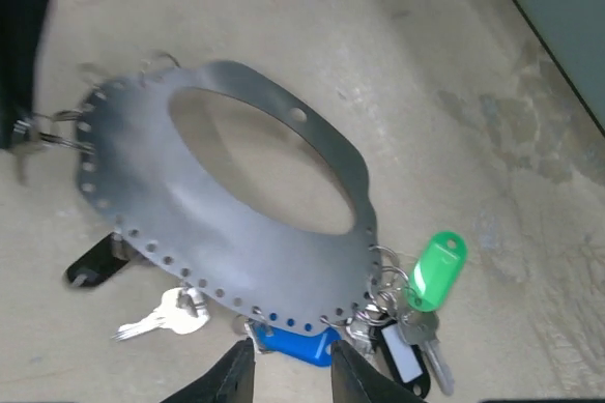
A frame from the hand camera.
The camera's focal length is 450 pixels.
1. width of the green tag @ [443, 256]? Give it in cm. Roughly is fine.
Approximately 2 cm.
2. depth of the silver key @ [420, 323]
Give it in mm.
About 244 mm.
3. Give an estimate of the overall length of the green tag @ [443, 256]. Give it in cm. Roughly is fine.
5 cm end to end.
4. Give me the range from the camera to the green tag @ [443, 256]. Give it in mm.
That's 246 mm.
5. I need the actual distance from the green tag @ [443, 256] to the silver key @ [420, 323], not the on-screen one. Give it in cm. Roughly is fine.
Close to 4 cm.
